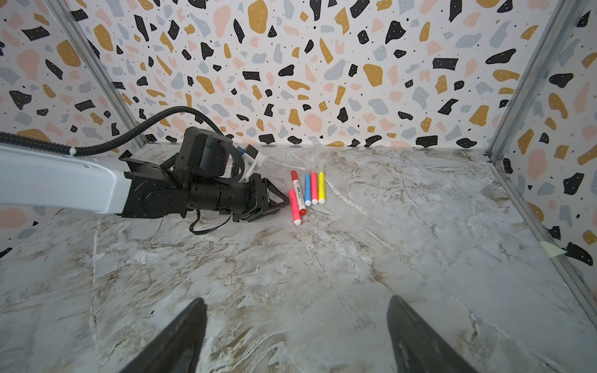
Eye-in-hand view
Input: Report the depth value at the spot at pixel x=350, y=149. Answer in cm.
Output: 65 centimeters
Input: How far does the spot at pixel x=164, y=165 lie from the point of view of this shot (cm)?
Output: 35 centimeters
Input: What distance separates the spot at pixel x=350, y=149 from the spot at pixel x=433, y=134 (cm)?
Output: 23 centimeters
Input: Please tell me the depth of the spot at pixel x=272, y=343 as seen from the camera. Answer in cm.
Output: 32 centimeters
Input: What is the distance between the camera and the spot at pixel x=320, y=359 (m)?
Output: 0.30 meters
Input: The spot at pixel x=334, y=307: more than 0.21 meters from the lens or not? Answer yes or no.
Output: yes
